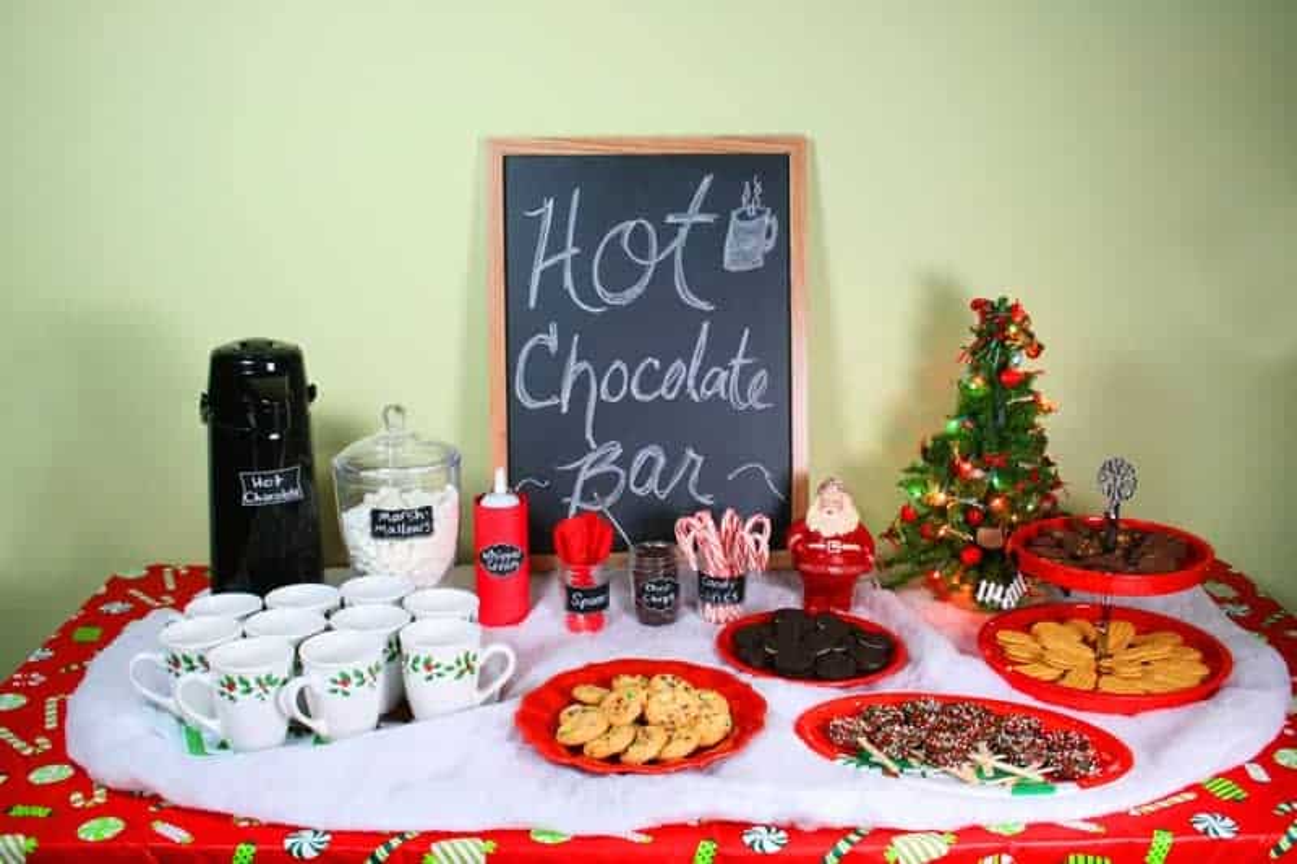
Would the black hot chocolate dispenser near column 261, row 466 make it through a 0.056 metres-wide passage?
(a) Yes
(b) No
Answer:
(b) No
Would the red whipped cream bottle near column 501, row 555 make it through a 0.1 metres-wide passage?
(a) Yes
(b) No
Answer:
(a) Yes
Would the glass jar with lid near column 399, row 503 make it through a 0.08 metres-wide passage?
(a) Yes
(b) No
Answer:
(b) No
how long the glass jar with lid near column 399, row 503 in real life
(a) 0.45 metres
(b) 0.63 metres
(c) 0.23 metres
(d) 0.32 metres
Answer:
(c) 0.23 metres
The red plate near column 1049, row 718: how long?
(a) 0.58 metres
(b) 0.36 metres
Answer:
(b) 0.36 metres
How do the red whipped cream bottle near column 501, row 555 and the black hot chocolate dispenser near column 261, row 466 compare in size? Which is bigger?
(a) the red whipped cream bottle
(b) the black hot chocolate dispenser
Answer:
(b) the black hot chocolate dispenser
